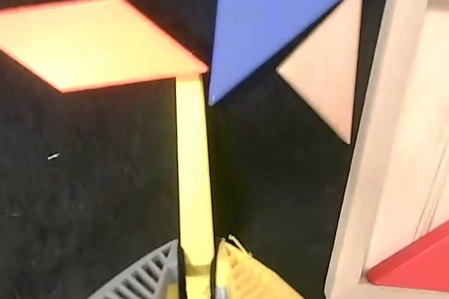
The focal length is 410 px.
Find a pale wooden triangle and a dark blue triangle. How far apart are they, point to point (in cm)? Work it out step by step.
Pale wooden triangle: pixel (329, 66), depth: about 12.8 cm
Dark blue triangle: pixel (270, 21), depth: about 12.2 cm
Offset in the image plane: about 2.2 cm
Depth offset = 12.8 - 12.2 = 0.6 cm
Distance = sqrt(offset in the image plane^2 + depth offset^2) = sqrt(2.2^2 + 0.6^2) = 2.3 cm
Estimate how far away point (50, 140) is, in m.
0.143
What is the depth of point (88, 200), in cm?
15.1
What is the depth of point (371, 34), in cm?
12.8
